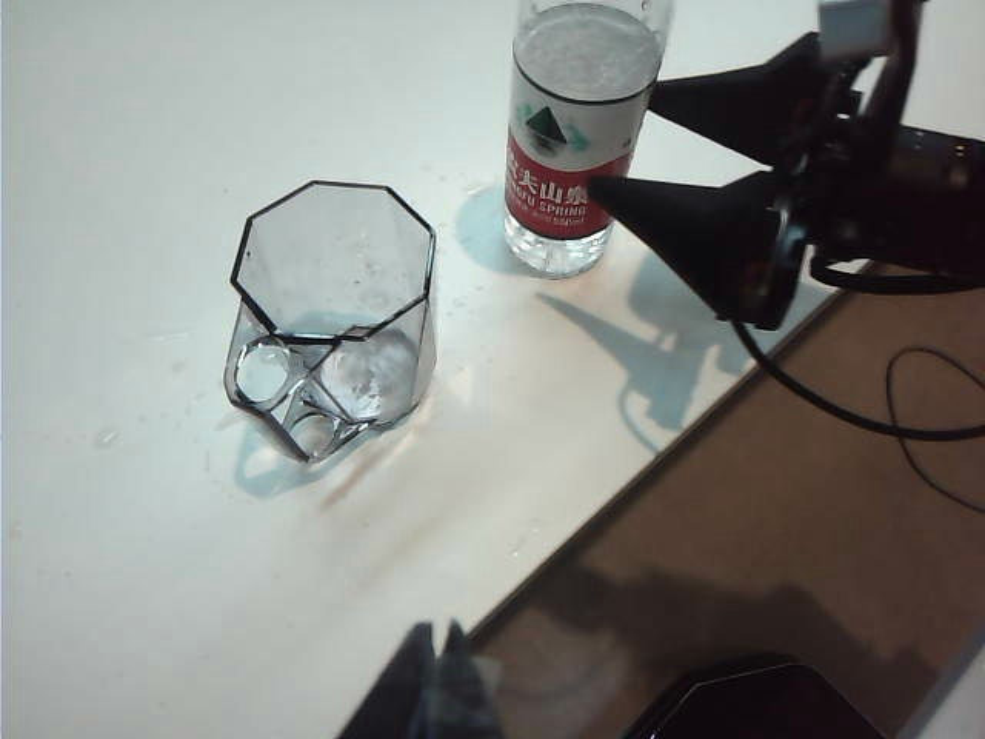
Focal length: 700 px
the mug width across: 7.9 centimeters
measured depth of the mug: 37.9 centimeters
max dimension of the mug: 13.2 centimeters
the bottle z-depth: 32.4 centimeters
